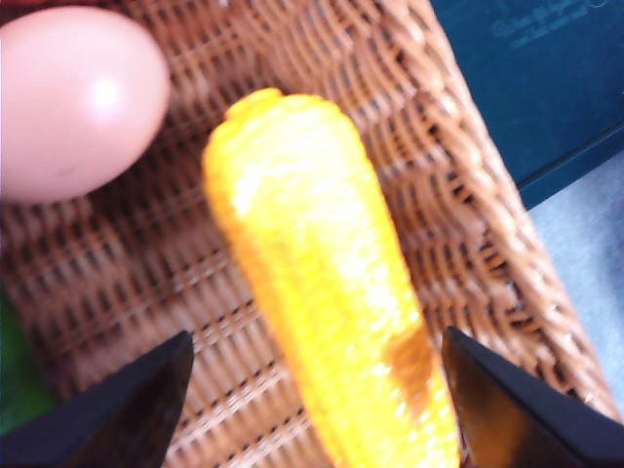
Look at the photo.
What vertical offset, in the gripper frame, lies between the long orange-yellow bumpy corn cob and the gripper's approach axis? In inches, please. 0.5 up
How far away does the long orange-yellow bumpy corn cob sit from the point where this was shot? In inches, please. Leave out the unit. 4.6
